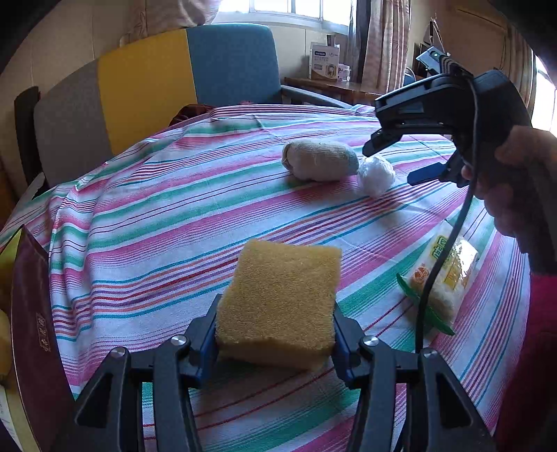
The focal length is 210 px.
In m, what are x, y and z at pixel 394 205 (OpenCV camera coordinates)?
(0.130, -0.040, 0.203)

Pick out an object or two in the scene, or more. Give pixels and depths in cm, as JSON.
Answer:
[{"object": "yellow sponge", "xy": [282, 298], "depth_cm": 9.3}, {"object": "chair", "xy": [153, 90], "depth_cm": 56.1}, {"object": "striped cloth", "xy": [167, 222], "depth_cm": 17.7}]

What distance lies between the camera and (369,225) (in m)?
0.180

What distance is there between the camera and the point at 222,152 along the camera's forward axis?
0.896 ft

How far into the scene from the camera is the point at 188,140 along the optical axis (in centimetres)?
27.4

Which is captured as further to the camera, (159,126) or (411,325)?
(159,126)

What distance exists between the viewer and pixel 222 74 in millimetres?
642

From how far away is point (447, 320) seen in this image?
0.326ft

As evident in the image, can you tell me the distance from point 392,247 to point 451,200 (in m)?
0.169

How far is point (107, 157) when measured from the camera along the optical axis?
24.08 inches

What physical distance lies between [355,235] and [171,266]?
0.490 feet

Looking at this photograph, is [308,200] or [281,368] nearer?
[281,368]

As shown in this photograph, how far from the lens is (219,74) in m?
0.636

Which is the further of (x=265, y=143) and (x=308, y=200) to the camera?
(x=265, y=143)

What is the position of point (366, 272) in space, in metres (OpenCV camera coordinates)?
(0.068, 0.022, 0.145)

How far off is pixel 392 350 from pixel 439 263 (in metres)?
0.097

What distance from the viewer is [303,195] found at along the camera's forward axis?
20.6cm

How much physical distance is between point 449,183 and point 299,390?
1.184 feet
